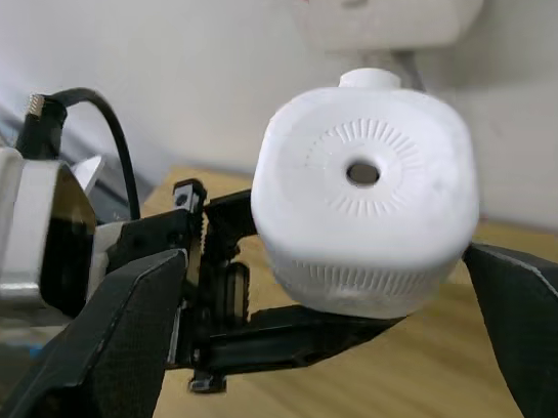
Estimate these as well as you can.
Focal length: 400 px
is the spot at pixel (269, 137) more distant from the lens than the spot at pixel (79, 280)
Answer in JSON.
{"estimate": false}

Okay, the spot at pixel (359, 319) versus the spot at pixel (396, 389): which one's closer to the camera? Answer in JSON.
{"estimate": "spot at pixel (359, 319)"}

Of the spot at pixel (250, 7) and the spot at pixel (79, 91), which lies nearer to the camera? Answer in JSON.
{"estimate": "spot at pixel (79, 91)"}

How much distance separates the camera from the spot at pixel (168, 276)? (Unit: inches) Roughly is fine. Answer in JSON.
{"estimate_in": 4}

